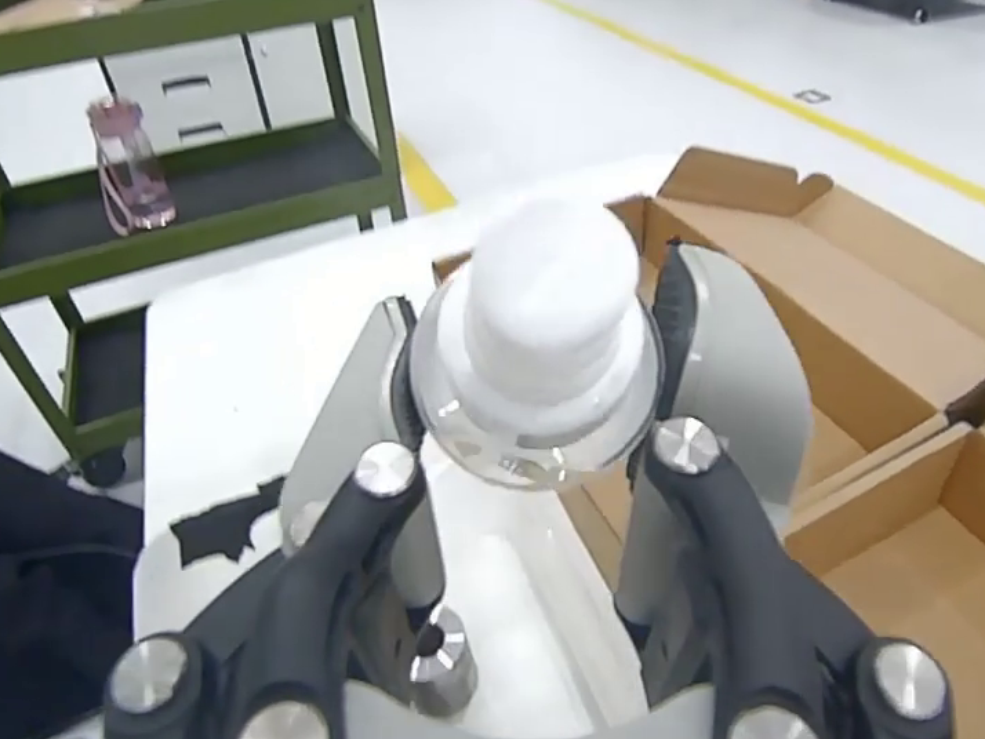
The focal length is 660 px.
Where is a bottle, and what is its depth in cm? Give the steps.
Pixel: (135, 199)
Edge pixels: (107, 99), (146, 230)
Size in pixels = √((146 − 107)² + (230 − 99)²) = 137 px
Real size ≈ 20.1 cm
Depth = focal length × real size ÷ size in pixels = 660 × 20.1 ÷ 137 = 96.8 cm
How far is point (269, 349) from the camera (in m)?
0.573
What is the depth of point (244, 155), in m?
1.289
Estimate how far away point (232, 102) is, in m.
1.761
